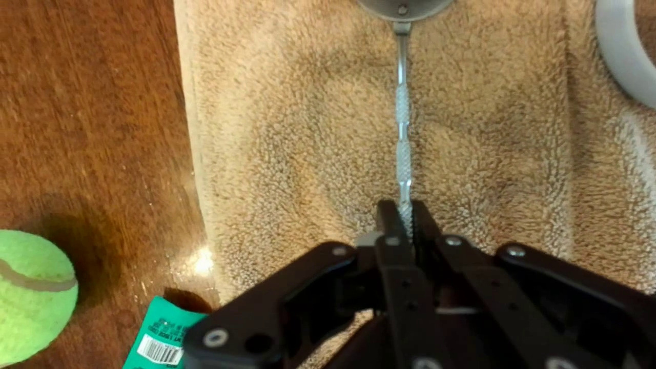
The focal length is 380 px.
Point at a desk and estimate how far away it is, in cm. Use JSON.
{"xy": [91, 128], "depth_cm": 19.8}
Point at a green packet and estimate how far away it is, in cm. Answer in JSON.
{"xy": [161, 333], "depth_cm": 19.8}
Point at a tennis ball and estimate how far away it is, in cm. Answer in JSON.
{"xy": [35, 298], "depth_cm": 16.6}
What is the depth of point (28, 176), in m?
0.203
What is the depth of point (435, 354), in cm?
7.1
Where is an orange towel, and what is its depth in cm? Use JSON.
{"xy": [307, 132], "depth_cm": 18.9}
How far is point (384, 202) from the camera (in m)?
0.164
